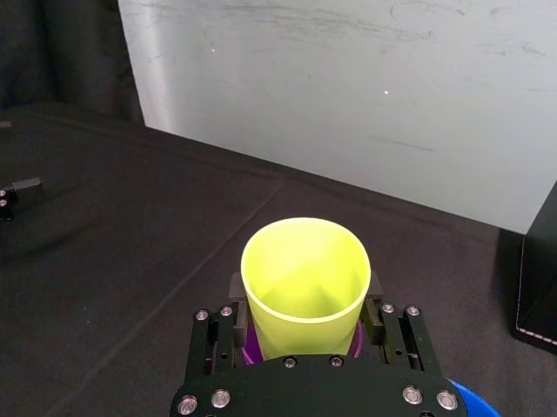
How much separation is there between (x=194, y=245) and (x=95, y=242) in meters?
0.10

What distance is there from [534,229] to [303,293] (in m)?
0.25

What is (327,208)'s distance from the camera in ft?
1.31

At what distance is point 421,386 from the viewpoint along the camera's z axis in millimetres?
114

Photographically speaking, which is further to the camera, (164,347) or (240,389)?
(164,347)

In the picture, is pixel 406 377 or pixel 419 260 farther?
pixel 419 260

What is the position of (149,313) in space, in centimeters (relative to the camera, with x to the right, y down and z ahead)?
(-10.9, 8.2, 28.1)

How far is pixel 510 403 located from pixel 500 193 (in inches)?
18.53

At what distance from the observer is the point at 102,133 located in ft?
1.86

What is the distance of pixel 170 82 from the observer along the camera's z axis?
889 millimetres

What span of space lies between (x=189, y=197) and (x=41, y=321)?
0.20 meters

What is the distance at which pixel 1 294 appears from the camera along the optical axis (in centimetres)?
29.5

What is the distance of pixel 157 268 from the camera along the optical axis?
0.32 metres

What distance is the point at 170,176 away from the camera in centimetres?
45.5

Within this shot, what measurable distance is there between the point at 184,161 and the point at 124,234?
0.16 m

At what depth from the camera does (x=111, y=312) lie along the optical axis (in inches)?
11.06

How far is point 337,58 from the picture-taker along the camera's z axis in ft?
2.06

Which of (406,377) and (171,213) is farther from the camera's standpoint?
(171,213)

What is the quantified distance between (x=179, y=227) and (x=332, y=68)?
1.464 ft

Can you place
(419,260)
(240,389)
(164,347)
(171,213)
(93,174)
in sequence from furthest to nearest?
(93,174) → (171,213) → (419,260) → (164,347) → (240,389)

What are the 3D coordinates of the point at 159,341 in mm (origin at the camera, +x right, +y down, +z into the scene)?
(-93, 98, 259)

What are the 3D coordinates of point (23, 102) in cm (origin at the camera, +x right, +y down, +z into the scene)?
(-50.9, -22.0, 67.0)

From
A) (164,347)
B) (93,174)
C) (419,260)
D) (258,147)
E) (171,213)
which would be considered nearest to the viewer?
(164,347)
